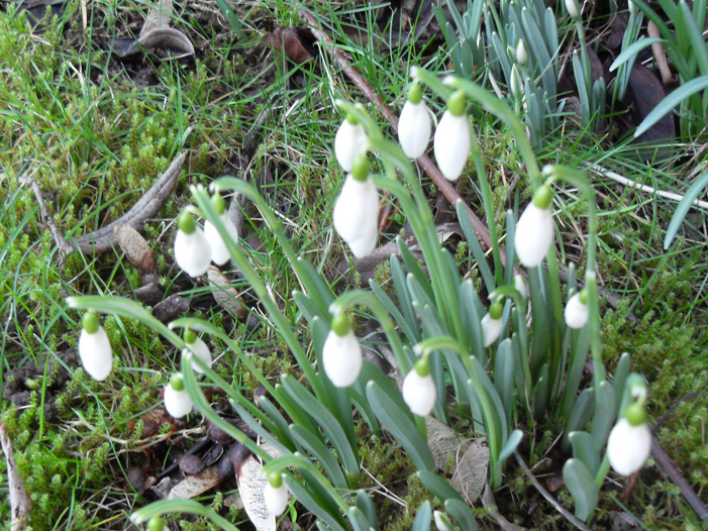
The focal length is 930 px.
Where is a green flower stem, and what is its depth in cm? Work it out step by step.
Location: (258, 280)
Edges: (218, 183), (323, 399)
Span in pixels = sqrt((323 - 218)^2 + (399 - 183)^2) = 240 px
Real span: about 8.0 cm
Distance = focal length * real span / span in pixels = 930 * 8.0 / 240 = 31.0 cm
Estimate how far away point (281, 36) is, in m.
0.533
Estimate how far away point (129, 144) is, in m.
0.500
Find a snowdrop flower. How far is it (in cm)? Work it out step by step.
Location: (359, 210)
Edges: (358, 255), (360, 154)
Span in pixels = sqrt((360 - 358)^2 + (255 - 154)^2) = 101 px
Real span: about 3.0 cm
Distance = focal length * real span / span in pixels = 930 * 3.0 / 101 = 27.6 cm
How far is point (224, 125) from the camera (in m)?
0.510
